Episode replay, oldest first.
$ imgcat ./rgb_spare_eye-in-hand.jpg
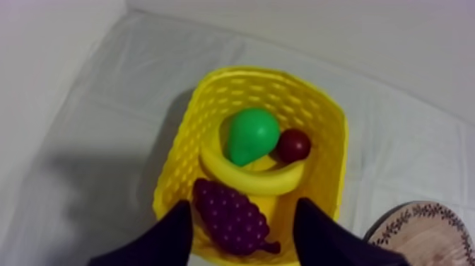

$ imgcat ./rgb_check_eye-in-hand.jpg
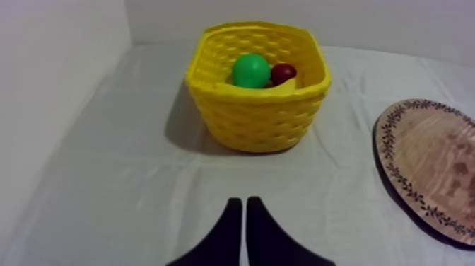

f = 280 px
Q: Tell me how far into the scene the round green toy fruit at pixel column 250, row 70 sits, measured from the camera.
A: 45.2 centimeters.
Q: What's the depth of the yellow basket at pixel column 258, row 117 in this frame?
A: 32.4 centimeters.
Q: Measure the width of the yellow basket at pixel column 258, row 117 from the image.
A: 17.5 centimeters.
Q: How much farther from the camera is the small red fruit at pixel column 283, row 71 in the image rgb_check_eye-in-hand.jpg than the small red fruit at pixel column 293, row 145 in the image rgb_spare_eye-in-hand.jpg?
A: 8.4 centimeters.
